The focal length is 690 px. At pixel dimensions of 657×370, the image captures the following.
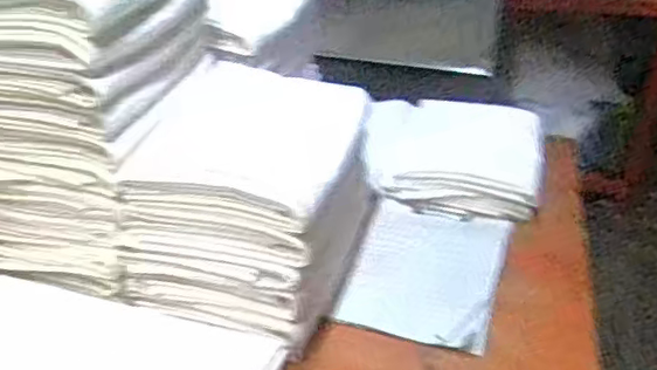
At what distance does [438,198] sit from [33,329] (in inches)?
28.28

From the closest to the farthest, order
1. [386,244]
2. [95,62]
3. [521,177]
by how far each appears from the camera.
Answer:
1. [95,62]
2. [386,244]
3. [521,177]

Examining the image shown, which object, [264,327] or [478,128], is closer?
[264,327]

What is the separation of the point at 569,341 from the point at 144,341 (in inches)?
21.95

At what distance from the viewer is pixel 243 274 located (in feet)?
2.85

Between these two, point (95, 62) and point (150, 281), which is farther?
point (150, 281)

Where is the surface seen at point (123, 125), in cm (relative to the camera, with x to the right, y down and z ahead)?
(-27.2, -7.8, 89.6)

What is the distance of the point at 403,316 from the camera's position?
0.99 meters

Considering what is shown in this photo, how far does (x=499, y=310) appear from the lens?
1054 mm

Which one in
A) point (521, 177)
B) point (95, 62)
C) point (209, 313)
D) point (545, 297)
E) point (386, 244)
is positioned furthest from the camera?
point (521, 177)

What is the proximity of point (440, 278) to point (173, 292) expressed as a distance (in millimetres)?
404

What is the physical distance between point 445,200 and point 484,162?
0.26 metres

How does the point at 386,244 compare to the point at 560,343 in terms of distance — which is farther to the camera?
the point at 386,244

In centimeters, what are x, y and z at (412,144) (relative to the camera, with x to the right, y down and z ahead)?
(17.8, -8.7, 154.4)

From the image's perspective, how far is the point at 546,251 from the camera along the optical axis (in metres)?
1.15

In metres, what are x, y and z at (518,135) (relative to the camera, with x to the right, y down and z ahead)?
(0.376, -0.099, 1.448)

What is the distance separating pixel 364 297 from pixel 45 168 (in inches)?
19.24

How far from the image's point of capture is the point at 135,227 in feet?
2.92

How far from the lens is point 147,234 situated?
2.909 ft

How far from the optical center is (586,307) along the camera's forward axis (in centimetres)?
100.1

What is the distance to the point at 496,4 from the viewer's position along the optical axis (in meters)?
2.72

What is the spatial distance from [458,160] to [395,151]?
5.42 inches

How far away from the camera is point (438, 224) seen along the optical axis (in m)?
1.20
